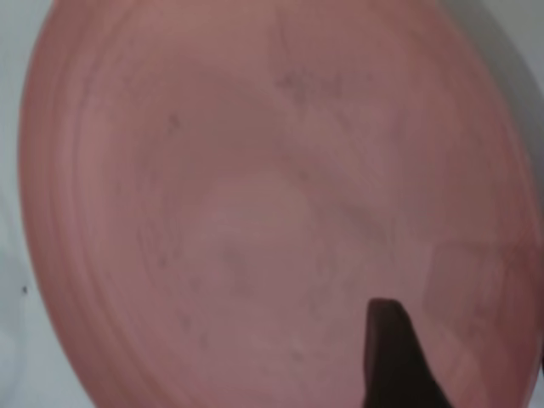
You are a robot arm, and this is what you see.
Relative to the camera, the spot at (495,74) sits at a depth of 5.0 inches.
The distance from the camera to the spot at (491,233) is 5.1 inches.
The camera is separated from the spot at (378,272) by 5.9 inches.
Comparing how far the spot at (122,327) and the spot at (421,232) are from the camera, the farther is the spot at (122,327).
Seen from the camera, the spot at (86,198) lies at a depth of 8.3 inches.
Measured from the camera, the spot at (310,365) is 6.6 inches away.
